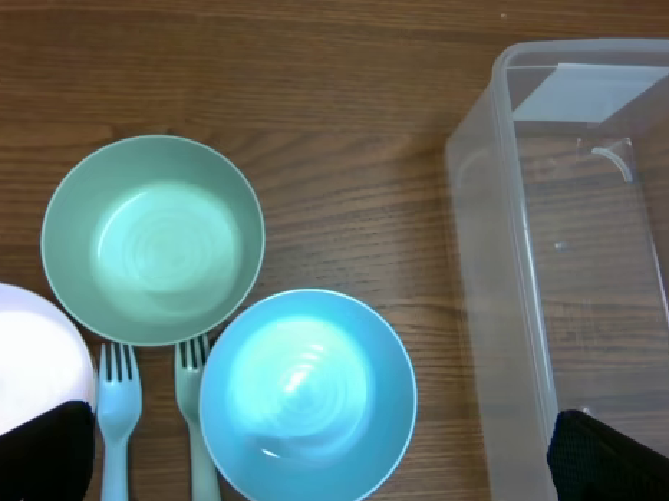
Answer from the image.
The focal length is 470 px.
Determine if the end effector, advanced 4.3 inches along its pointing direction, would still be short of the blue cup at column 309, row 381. yes
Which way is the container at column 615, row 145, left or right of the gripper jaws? right
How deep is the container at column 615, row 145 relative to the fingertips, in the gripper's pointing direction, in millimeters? 304 millimeters
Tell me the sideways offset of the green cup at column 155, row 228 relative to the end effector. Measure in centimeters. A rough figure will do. left: 11 centimeters
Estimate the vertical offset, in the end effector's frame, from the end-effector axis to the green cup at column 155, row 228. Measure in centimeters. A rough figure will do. down: 4 centimeters
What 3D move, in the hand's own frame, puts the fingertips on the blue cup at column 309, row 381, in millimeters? left: 9 millimeters, down: 128 millimeters and forward: 163 millimeters
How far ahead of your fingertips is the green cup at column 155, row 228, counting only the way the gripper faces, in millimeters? 208 millimeters
